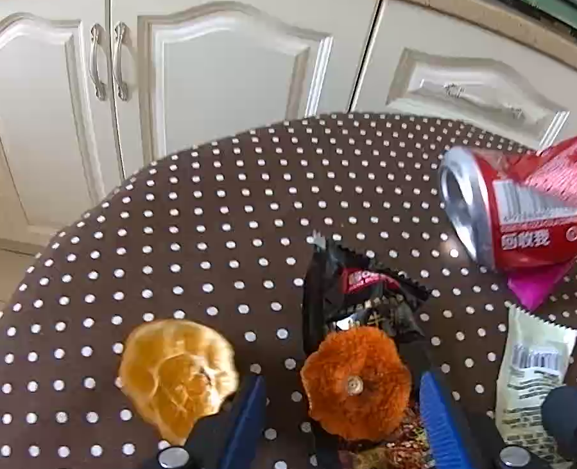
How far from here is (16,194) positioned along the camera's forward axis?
0.818 m

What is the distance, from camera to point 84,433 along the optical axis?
0.107 meters

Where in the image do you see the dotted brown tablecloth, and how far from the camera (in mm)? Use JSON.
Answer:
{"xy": [210, 238], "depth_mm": 172}

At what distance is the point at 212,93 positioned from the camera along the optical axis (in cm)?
61.2

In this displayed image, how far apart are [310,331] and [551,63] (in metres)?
0.600

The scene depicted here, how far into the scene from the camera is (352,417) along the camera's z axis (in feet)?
0.363

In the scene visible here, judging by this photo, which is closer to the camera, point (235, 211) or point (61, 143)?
point (235, 211)

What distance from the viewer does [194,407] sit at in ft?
0.365

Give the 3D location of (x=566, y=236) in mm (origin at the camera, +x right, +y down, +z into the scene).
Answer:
(112, -2, 132)

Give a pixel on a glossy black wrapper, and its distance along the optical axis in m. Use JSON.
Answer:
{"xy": [344, 298], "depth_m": 0.136}

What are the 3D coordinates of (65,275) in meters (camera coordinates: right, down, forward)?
(-0.097, 0.014, 0.150)

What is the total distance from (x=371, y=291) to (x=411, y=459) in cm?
6.0

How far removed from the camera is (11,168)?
760 millimetres

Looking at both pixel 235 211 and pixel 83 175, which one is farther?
pixel 83 175

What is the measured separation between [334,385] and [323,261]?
44mm

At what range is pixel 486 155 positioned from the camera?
0.160 meters

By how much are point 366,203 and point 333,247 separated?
2.70 inches

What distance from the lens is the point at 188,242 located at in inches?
6.67

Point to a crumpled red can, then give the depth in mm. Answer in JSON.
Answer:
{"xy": [547, 202], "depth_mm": 137}

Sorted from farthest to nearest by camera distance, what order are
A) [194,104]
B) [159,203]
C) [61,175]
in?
[61,175] → [194,104] → [159,203]
